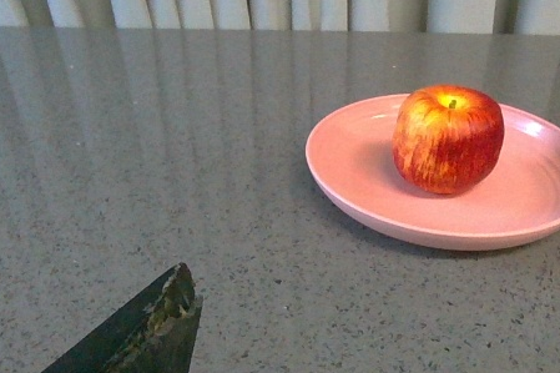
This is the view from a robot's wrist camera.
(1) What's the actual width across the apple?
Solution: 6.6 centimetres
